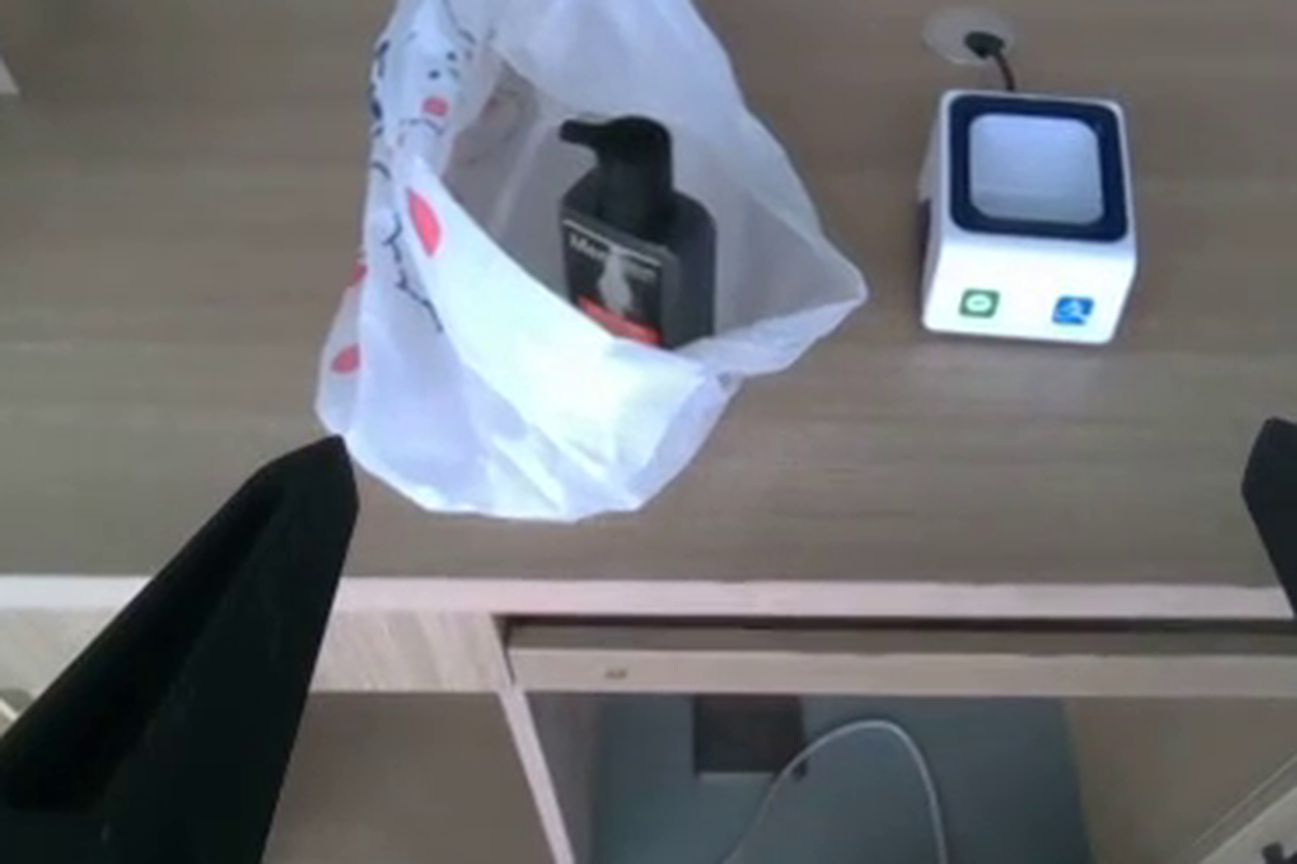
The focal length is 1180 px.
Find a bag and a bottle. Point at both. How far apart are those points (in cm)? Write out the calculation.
Bag: pixel (522, 414), depth ~ 47.1 cm
Bottle: pixel (638, 229), depth ~ 48.8 cm
Difference across the image ~ 9.1 cm
Depth difference = 48.8 - 47.1 = 1.7 cm
Total distance = sqrt(difference across the image**2 + depth difference**2) = sqrt(9.1**2 + 1.7**2) = 9.3 cm
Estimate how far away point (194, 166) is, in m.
0.666
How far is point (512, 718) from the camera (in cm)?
71.6
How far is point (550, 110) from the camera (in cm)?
66.1
